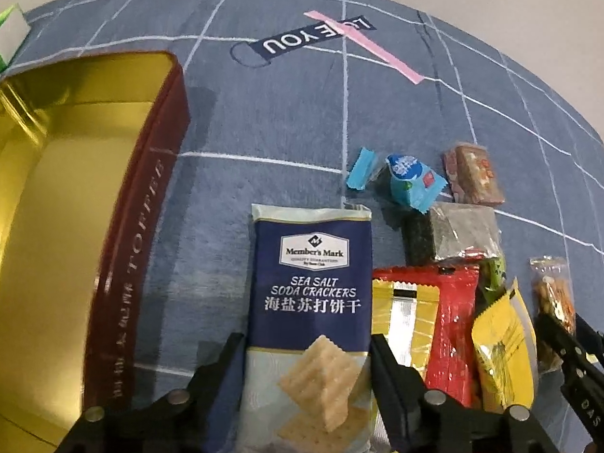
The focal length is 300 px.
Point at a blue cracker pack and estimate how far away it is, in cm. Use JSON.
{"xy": [304, 413], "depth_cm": 10.2}
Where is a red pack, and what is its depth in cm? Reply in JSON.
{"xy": [451, 368], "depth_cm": 13.2}
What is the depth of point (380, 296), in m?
0.14
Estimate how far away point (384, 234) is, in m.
0.17
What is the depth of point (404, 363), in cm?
12.9
